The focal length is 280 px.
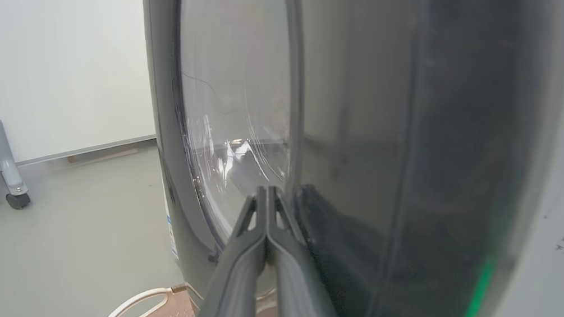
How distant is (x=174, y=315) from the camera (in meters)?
0.384

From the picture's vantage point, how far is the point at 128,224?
761 millimetres

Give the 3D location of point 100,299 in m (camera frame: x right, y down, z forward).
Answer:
(-0.387, 0.298, 0.517)

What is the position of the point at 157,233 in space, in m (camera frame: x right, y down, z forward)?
(-0.355, 0.211, 0.735)

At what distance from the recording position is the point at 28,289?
0.508 metres

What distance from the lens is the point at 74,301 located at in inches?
19.86

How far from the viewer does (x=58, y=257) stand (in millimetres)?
608

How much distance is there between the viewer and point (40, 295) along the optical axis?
0.505 meters

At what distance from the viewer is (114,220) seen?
77.1cm

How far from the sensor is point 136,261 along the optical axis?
638 millimetres

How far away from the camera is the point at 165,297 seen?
0.381 meters

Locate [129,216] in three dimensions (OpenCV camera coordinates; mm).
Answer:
(-471, 177, 797)
